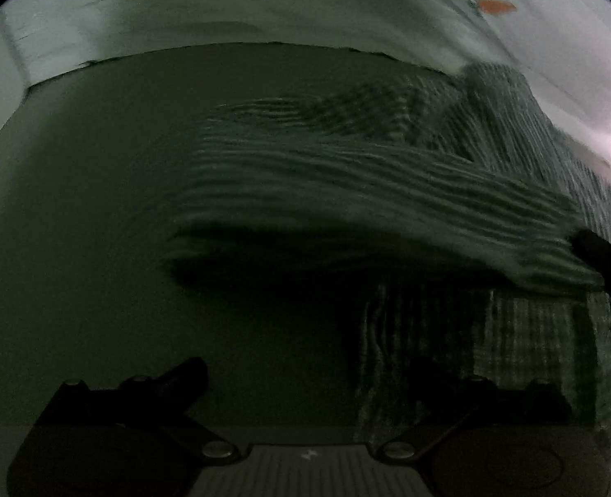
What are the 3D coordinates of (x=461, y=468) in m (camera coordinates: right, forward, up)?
(0.032, 0.044, -0.044)

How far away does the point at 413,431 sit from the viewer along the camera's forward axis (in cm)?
6.1

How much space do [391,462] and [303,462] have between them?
19 millimetres

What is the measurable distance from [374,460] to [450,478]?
0.017 m

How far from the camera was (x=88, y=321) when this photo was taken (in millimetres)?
137

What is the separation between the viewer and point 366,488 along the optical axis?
1.72 inches

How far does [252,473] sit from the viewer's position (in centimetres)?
4.8

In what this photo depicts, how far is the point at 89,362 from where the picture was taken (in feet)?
0.416

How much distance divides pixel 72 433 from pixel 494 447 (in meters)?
0.100

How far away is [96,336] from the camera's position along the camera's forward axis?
0.135 m

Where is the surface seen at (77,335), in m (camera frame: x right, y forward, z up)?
(-0.130, 0.131, -0.047)

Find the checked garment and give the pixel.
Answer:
[370,193]

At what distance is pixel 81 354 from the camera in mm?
127

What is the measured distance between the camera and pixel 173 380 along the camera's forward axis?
0.295ft
